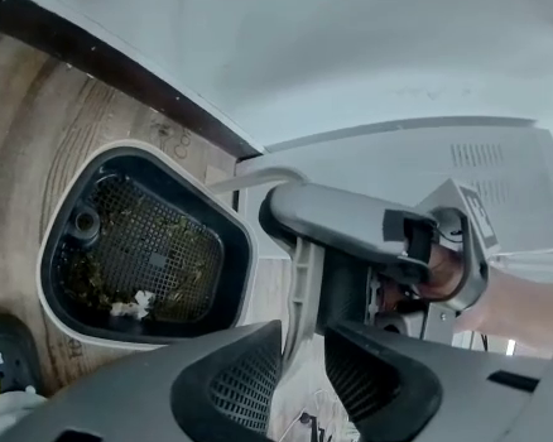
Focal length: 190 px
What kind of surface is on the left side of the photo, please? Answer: A wood-look floor
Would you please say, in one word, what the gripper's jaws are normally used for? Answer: Grasping
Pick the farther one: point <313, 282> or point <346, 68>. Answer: Point <346, 68>.
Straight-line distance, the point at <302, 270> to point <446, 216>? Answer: About 4.3 inches.
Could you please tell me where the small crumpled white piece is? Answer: In the dark bin with a pale rim
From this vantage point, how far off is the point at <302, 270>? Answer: About 4.0 inches.
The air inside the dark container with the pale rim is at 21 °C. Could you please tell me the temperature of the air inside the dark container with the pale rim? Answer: 21 °C
